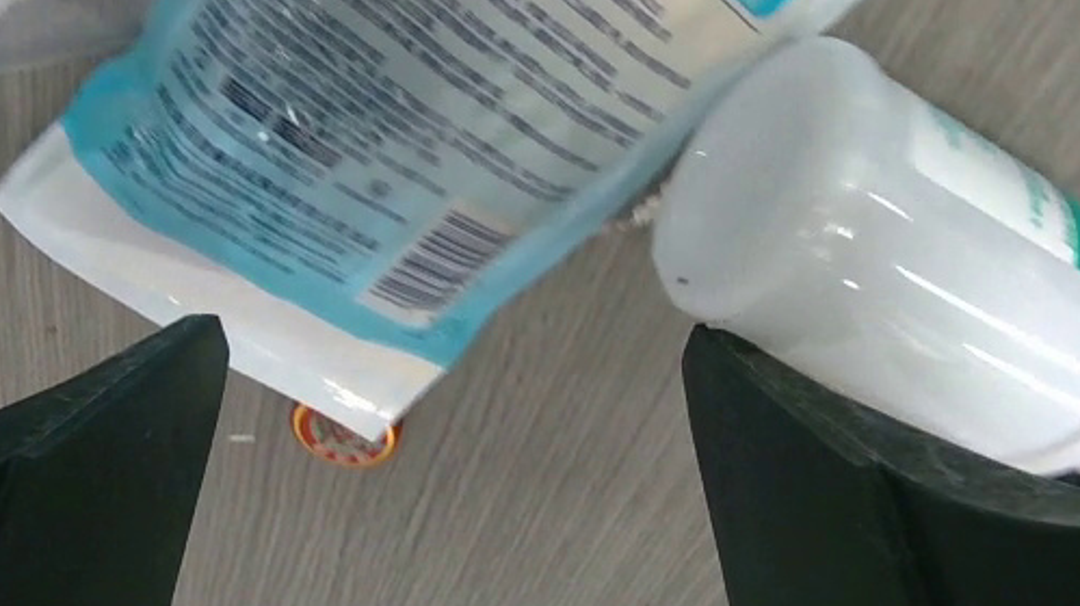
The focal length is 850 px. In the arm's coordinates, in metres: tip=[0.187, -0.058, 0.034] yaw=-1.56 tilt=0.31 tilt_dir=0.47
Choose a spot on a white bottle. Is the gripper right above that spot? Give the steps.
White bottle: pixel (840, 226)
Where the gripper would land: (461, 290)
Error right in the image ≈ 0.056 m
Error up in the image ≈ 0.034 m
Image right, in the arm's axes = (cos(yaw), sin(yaw)) = (cos(-1.56), sin(-1.56)) = (0.011, -1.000)
Image up, in the arm's axes = (-sin(yaw), cos(yaw)) = (1.000, 0.011)
Move = error right * image right + error up * image up = 0.056 * (0.011, -1.000) + 0.034 * (1.000, 0.011) = (0.035, -0.056) m
Target = tip + move = (0.187, -0.058) + (0.035, -0.056) = (0.222, -0.114) m
Distance to move = sqrt(0.035^2 + (-0.056)^2) = 0.066 m
Lined up (within 0.02 m)? 0.066 >= 0.02, so no
